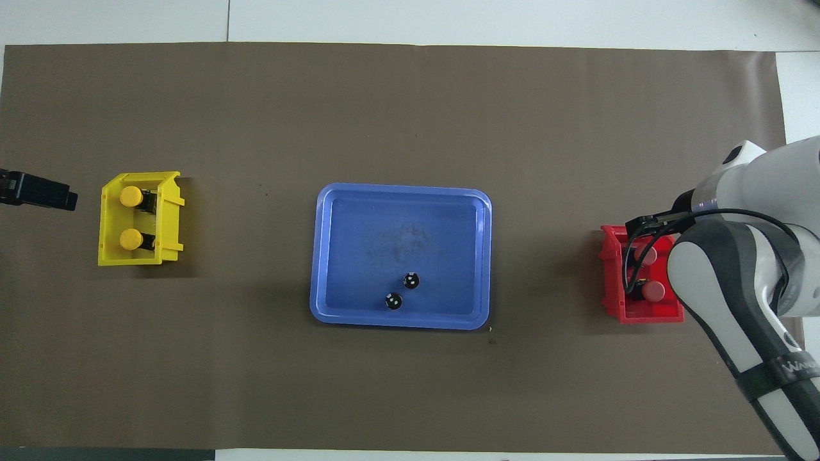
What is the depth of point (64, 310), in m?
0.843
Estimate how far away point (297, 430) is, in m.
0.813
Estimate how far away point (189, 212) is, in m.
0.853
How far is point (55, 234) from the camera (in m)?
0.853
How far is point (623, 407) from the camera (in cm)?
81.7
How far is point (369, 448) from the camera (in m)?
0.812
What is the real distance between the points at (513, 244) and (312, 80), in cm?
51.8
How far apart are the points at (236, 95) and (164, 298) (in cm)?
42.2
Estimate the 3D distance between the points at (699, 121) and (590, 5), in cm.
32.5
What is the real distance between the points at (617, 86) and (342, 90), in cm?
55.7
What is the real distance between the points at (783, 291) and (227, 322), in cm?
82.4
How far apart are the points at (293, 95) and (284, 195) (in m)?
0.205
